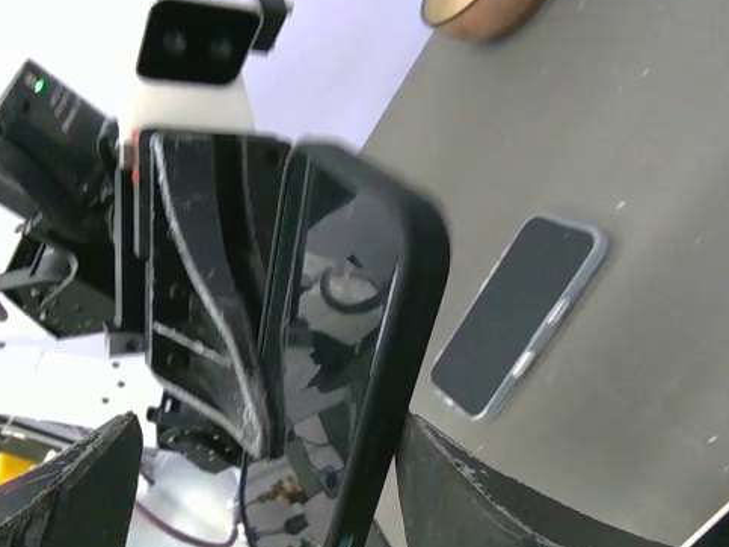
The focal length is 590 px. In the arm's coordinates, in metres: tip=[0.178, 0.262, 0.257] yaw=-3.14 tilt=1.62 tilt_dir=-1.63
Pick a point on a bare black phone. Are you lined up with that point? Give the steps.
Bare black phone: at (362, 253)
Where the gripper would land if lowered vertically: (323, 449)
Error right in the image: about 0.046 m
Error up in the image: about 0.016 m
Image right, in the arm's axes = (cos(yaw), sin(yaw)) = (cos(-3.14), sin(-3.14)) = (-1.000, -0.002)
Image up, in the arm's axes = (-sin(yaw), cos(yaw)) = (0.002, -1.000)
Move = error right * image right + error up * image up = 0.046 * (-1.000, -0.002) + 0.016 * (0.002, -1.000) = (-0.046, -0.016) m
Target = tip + move = (0.178, 0.262) + (-0.046, -0.016) = (0.132, 0.246) m
Distance to move = sqrt((-0.046)^2 + (-0.016)^2) = 0.049 m
Lined up (within 0.02 m)? 0.049 >= 0.02, so no
